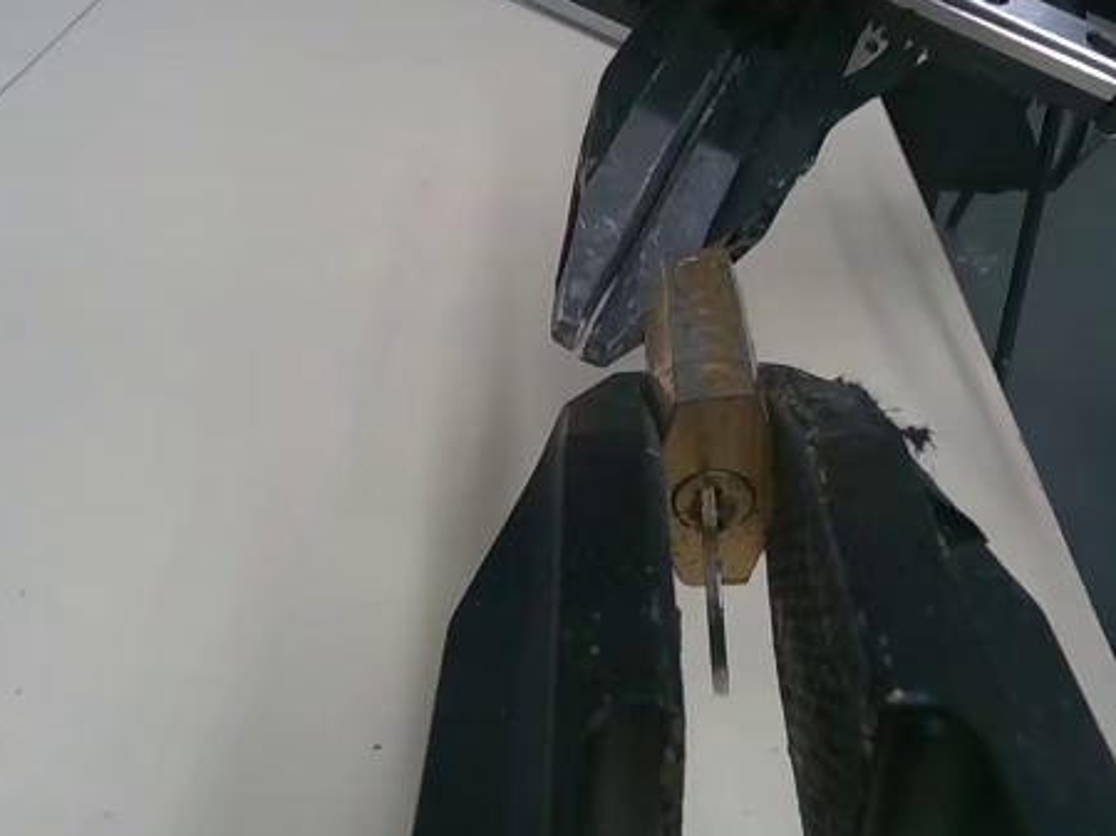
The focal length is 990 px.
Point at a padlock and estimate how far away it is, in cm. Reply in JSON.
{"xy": [705, 413], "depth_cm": 9.0}
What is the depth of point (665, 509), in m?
0.074
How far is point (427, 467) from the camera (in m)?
0.273
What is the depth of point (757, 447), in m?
0.092
